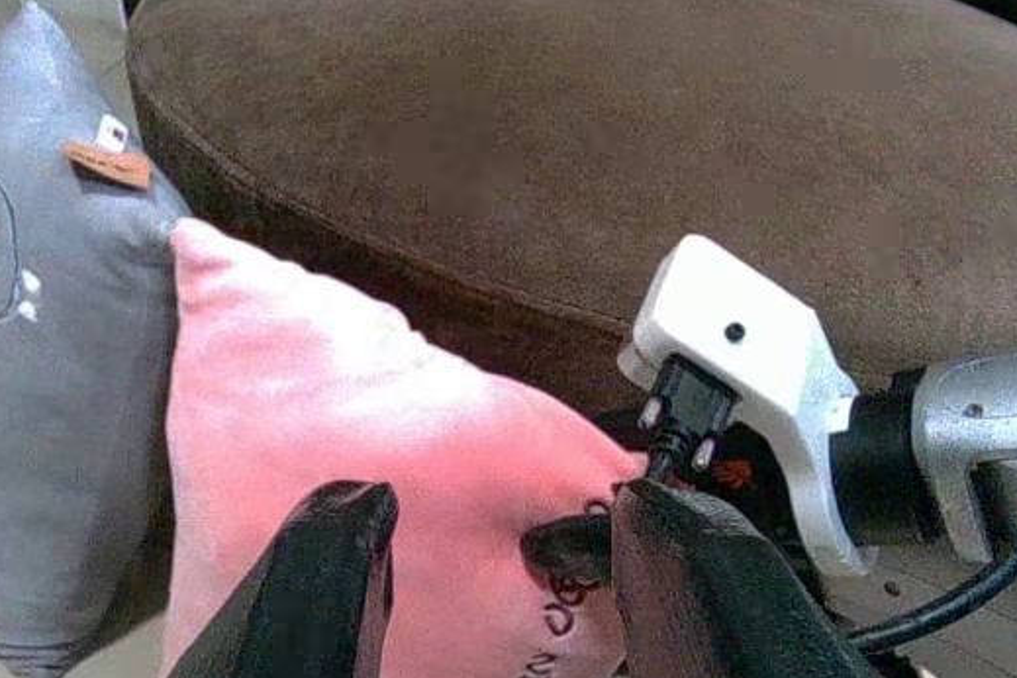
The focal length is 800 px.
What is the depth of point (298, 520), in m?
0.08
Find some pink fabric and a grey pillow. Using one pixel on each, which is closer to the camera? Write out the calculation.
Pink fabric: at (304, 381), depth: about 32.2 cm
Grey pillow: at (34, 465), depth: about 44.2 cm
Comparison: 32.2 < 44.2
Closer to the camera: pink fabric
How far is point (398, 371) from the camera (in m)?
0.31
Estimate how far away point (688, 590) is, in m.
0.07
